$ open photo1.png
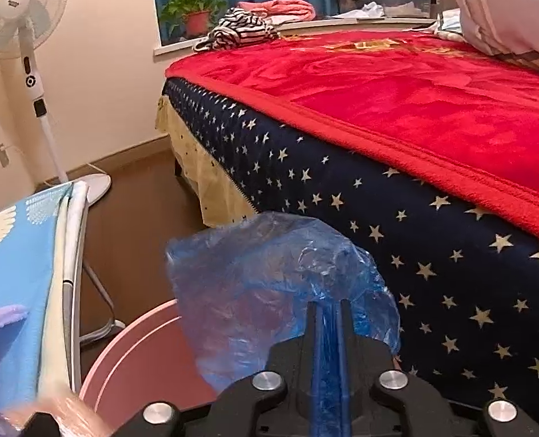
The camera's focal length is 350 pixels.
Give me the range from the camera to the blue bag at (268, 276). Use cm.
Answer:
13.7 centimeters
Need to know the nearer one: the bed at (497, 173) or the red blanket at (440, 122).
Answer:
the bed
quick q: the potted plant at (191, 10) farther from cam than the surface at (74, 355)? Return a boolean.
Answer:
true
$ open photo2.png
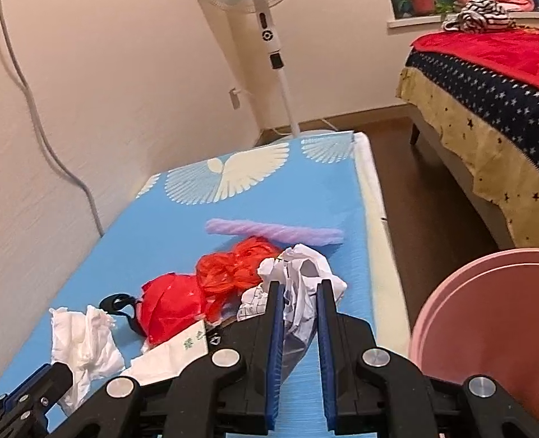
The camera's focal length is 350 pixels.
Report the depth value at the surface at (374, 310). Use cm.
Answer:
27.8 centimeters
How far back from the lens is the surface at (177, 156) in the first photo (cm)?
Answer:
98.7 centimeters
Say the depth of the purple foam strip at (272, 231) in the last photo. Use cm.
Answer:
35.1 centimeters
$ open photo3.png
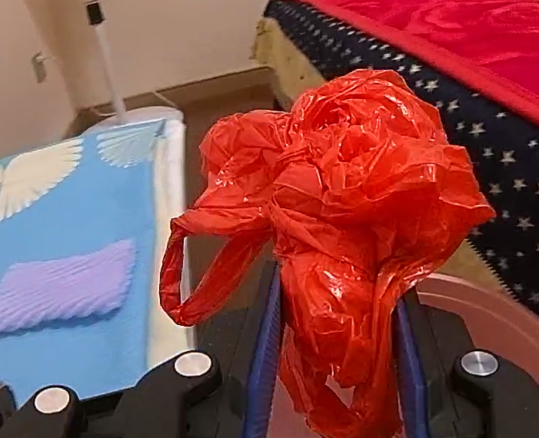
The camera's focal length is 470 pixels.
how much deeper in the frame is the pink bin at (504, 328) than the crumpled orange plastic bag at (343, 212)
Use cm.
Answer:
20.7 centimeters
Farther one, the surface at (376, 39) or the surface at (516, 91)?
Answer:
the surface at (376, 39)
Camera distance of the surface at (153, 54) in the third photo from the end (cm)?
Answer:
147.3 centimeters
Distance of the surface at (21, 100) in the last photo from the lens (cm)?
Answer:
118.3 centimeters
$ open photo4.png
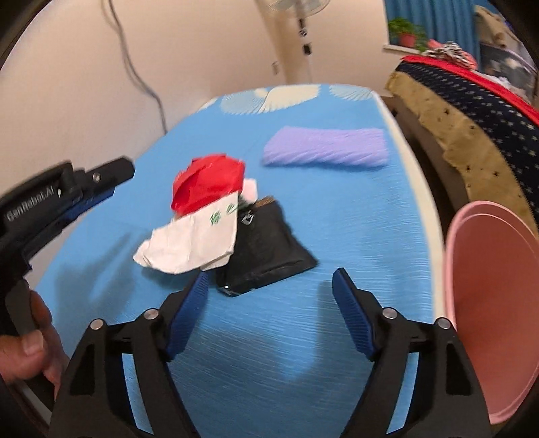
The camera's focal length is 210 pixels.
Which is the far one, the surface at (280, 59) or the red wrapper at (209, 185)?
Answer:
the surface at (280, 59)
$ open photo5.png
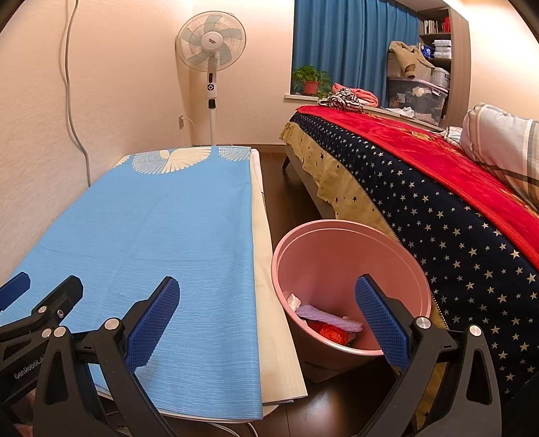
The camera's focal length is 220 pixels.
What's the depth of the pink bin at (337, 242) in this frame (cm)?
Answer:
39.6 centimeters
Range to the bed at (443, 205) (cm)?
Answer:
24.9 centimeters
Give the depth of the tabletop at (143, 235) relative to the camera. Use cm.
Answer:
31.2 centimeters
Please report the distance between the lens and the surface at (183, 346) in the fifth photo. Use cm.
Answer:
17.2 centimeters
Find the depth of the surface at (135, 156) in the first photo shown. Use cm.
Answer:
163.0 centimeters
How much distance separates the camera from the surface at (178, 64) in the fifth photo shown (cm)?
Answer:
108.9 centimeters
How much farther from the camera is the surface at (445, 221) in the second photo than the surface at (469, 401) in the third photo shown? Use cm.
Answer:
85.6 centimeters
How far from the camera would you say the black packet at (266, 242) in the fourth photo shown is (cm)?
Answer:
15.8 centimeters
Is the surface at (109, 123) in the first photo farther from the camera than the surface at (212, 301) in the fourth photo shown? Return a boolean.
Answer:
true
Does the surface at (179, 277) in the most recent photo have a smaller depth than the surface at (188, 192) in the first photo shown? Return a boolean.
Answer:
true
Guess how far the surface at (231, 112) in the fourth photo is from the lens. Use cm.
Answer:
43.4 centimeters
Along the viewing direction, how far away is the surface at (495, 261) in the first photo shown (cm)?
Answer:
13.2 centimeters
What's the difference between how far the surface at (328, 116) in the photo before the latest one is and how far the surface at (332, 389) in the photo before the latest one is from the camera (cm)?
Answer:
23.3 centimeters
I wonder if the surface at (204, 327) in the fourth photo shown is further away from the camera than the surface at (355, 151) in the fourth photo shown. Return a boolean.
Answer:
false
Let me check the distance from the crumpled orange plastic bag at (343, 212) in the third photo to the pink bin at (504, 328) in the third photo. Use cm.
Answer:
27.5 centimeters
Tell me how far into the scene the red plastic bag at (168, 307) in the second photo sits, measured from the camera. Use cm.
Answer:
32.0 centimeters
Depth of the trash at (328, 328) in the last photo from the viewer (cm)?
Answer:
38.6 centimeters
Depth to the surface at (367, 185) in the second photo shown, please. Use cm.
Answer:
46.3 centimeters
